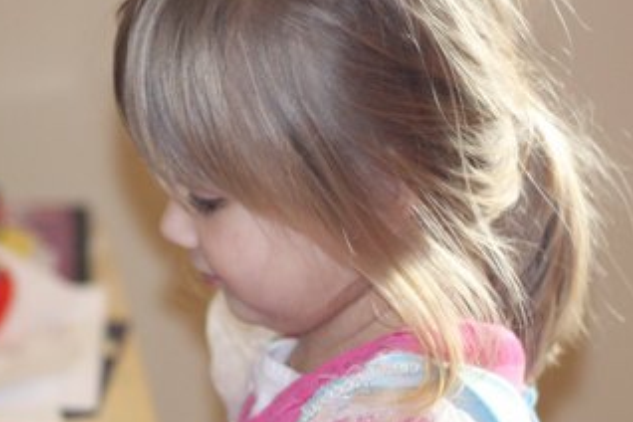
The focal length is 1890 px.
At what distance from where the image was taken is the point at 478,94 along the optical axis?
1.11 meters

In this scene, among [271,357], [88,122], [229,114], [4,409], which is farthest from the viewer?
[88,122]

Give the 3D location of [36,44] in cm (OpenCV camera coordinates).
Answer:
(-31, -19, 213)

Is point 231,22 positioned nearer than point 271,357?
Yes

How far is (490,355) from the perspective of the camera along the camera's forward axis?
1163 millimetres

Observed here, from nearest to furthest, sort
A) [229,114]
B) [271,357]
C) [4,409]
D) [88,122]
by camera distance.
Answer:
[229,114] < [271,357] < [4,409] < [88,122]

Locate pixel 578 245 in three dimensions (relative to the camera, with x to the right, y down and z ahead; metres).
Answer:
(0.17, 0.02, 1.26)

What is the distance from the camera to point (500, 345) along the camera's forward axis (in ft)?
3.84

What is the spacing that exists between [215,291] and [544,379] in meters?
1.05

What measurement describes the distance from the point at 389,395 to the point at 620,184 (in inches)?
50.5

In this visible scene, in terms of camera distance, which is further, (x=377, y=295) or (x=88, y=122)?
(x=88, y=122)

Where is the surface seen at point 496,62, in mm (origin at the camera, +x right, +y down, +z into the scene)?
(105, -86, 1128)

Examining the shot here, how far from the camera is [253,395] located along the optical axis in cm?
128

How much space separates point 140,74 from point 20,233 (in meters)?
0.88

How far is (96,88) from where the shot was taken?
217 centimetres

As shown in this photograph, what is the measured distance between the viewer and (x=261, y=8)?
1089mm

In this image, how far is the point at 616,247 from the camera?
2.32 meters

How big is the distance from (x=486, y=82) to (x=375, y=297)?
0.50 feet

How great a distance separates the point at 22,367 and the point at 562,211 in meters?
0.61

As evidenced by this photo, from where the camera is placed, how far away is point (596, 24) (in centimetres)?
226

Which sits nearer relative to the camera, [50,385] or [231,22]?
[231,22]

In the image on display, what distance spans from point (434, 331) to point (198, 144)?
0.18 meters

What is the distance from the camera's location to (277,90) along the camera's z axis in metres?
1.08
